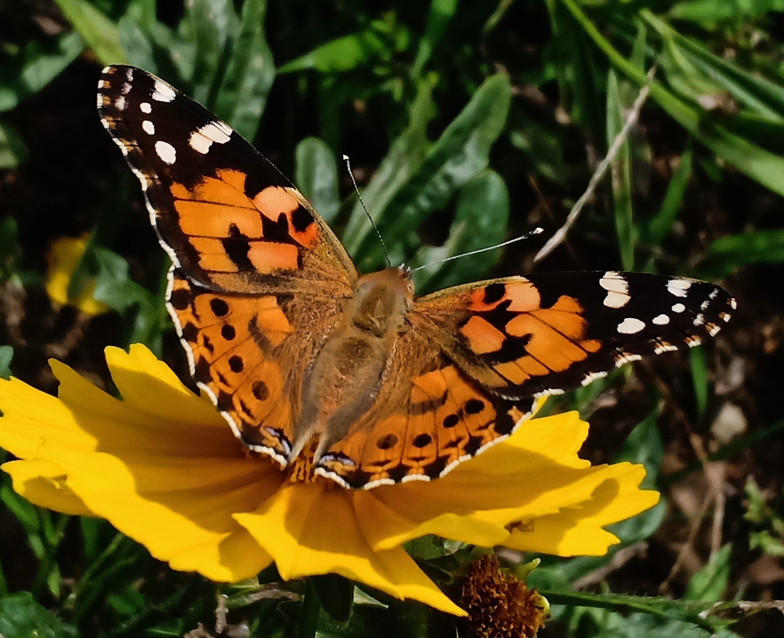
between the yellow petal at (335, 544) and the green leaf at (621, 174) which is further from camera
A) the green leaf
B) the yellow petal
A) the green leaf
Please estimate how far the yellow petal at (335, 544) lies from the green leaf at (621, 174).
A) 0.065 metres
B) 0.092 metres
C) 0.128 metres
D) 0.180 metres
A) 0.065 metres
